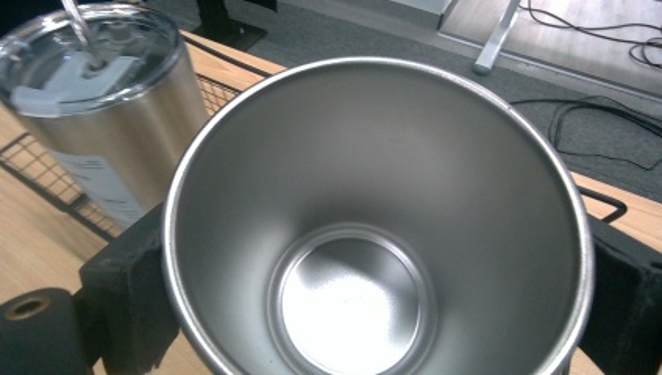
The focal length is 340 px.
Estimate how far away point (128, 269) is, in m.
0.060
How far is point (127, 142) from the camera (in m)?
0.161
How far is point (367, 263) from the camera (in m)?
0.113
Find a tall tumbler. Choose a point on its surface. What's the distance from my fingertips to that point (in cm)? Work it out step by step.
Where the fingertips would meet: pixel (357, 213), depth ~ 11.2 cm
Tall tumbler: pixel (113, 113), depth ~ 14.9 cm
Ahead = object depth - fingertip depth = 14.9 - 11.2 = 3.7 cm
Right of the fingertips ~ -10.5 cm
Down from the fingertips ~ -4.1 cm
Straight-line distance = sqrt(ahead**2 + right**2 + down**2) = sqrt(3.7**2 + (-10.5)**2 + (-4.1)**2) = 11.9 cm
